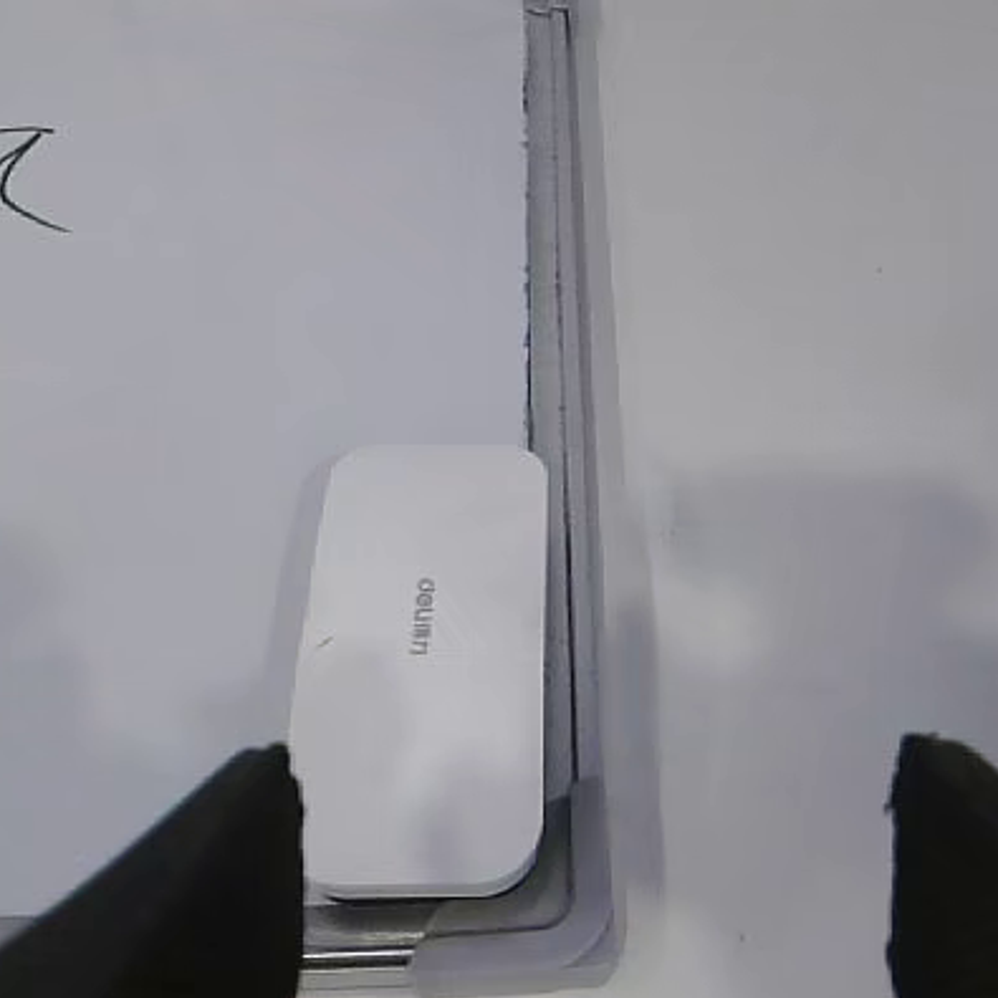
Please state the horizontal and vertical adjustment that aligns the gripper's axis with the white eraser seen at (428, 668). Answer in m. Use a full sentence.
In gripper coordinates, pointing the fingers straight at the white eraser seen at (428, 668) calls for a shift of 0.037 meters left and 0.075 meters down.

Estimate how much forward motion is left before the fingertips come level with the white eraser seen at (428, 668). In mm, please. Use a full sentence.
Projected onto the approach axis, the distance from the fingertips to the white eraser seen at (428, 668) comes to 164 millimeters.

